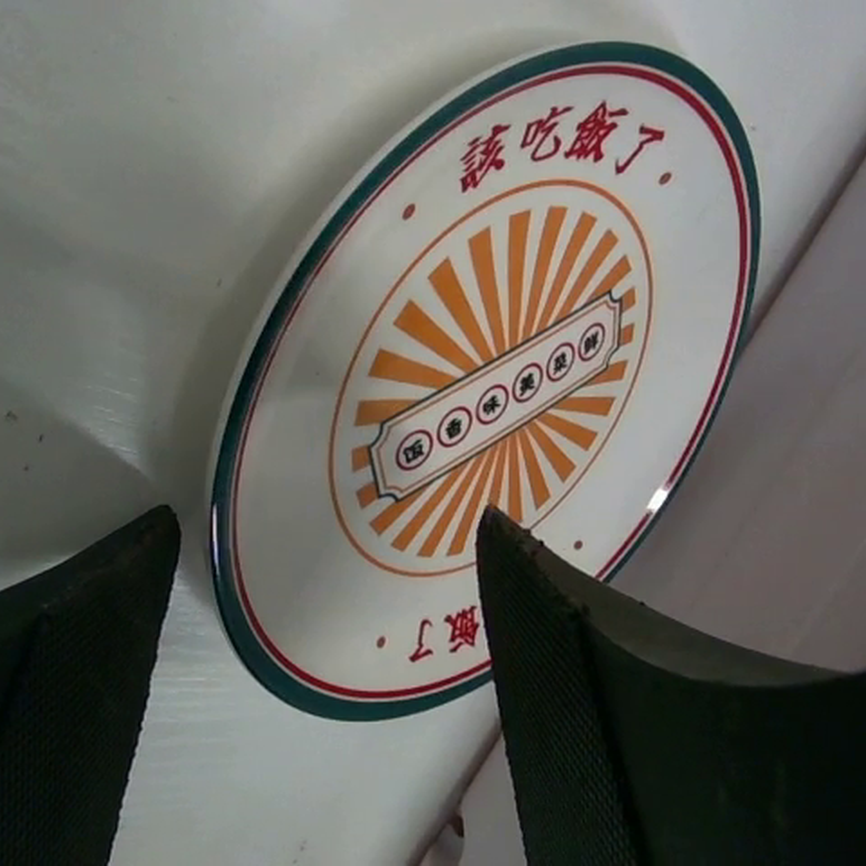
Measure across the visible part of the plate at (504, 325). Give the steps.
Real span ≈ 17.4 cm
Edge pixels: (291, 702), (671, 55)
Apparent span = √((671 − 291)² + (702 − 55)²) = 750 px
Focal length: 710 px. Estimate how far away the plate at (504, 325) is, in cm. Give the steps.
Distance from the camera = focal length × real span ÷ apparent span = 710 × 17.4 ÷ 750 = 16.5 cm
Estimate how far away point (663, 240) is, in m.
0.187
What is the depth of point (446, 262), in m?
0.150
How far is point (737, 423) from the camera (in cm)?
24.6
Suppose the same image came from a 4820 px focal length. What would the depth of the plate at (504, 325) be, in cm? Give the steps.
Distance from the camera = focal length × real span ÷ apparent span = 4820 × 17.4 ÷ 750 = 111.8 cm
